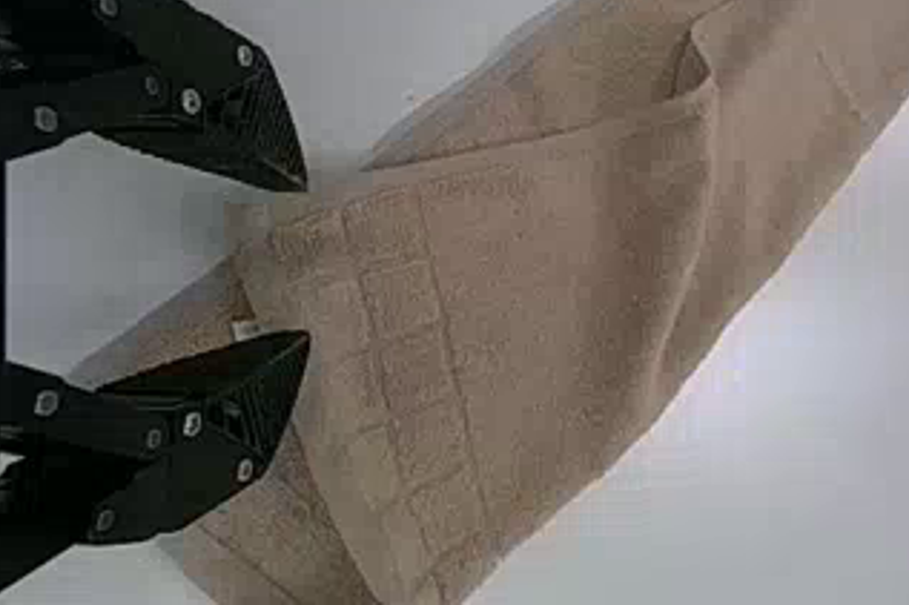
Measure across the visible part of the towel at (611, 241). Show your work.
Real size ≈ 18.1 cm
Edge pixels: (468, 84), (709, 348)
Size in the image = √((709 − 468)² + (348 − 84)²) = 357 px
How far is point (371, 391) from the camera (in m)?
0.240
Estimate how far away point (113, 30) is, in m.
0.123
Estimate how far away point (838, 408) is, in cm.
41.0
